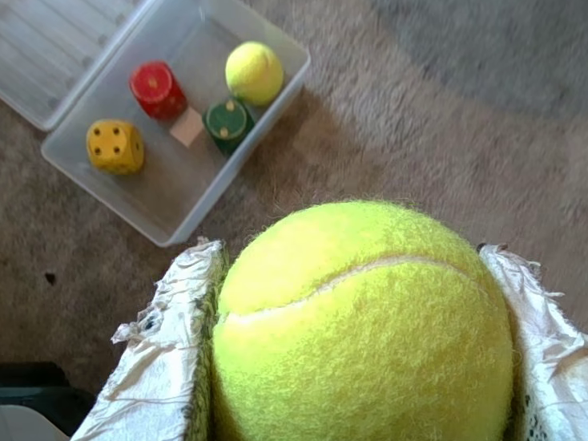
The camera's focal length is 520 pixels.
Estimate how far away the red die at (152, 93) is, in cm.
60.5
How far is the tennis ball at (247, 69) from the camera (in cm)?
59.8
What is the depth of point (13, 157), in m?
0.645
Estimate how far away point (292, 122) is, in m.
0.637
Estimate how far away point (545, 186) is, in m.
0.623
